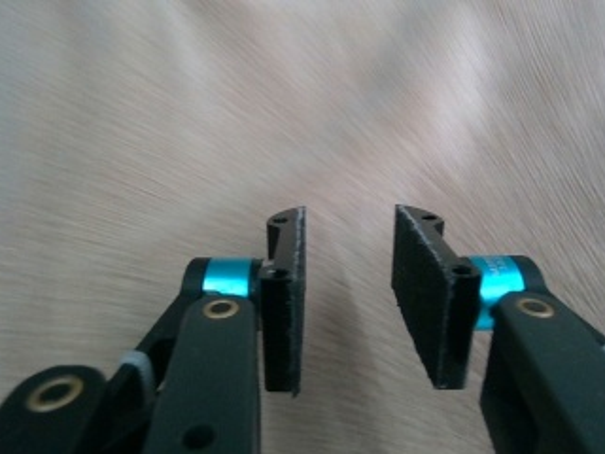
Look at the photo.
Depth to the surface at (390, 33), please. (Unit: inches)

6.7

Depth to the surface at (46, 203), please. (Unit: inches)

5.7

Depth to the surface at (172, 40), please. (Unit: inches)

6.8

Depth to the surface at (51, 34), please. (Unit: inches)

7.1

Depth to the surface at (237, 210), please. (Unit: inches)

5.5

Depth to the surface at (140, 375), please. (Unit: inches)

2.5

